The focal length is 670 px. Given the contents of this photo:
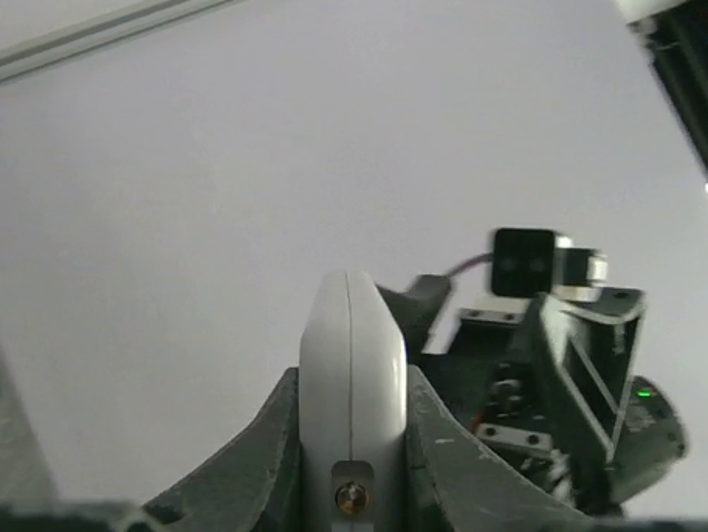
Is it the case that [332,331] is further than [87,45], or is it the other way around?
[87,45]

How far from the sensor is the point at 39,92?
860mm

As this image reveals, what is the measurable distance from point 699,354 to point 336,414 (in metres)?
0.908

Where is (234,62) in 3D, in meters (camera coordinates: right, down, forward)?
(-0.156, -0.264, 0.891)

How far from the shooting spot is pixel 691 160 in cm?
92.2

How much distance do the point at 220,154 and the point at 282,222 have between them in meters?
0.119

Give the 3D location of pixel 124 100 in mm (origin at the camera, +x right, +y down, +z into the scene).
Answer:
(-293, -211, 868)

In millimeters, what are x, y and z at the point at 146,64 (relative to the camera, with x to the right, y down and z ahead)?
(-268, -259, 879)

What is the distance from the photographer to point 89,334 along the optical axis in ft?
2.651

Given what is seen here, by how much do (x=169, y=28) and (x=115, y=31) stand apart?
2.68 inches

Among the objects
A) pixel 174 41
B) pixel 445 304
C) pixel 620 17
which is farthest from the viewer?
pixel 620 17

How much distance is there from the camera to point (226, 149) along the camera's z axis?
86.8 centimetres

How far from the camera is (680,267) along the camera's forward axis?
892 millimetres

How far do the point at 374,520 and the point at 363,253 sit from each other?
76.5 centimetres

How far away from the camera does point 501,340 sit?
1.181 ft

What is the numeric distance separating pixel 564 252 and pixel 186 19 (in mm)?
690

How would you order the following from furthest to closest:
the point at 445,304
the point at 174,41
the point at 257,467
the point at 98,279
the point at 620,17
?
the point at 620,17
the point at 174,41
the point at 98,279
the point at 445,304
the point at 257,467

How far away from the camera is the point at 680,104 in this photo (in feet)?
7.767

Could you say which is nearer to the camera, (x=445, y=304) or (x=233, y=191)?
(x=445, y=304)

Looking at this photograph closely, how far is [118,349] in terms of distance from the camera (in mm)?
808

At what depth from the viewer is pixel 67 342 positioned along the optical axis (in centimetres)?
80.3

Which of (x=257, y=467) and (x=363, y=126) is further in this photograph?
(x=363, y=126)

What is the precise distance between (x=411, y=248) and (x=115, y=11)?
18.85 inches
